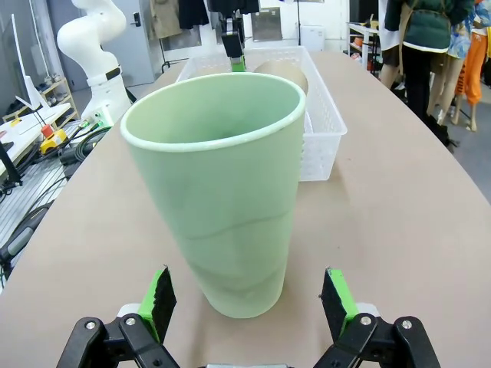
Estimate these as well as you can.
### Quick one: is the green cup under 0.029 m wide? (Y/N)
N

### How far back from the lens is the green cup?
0.104 m

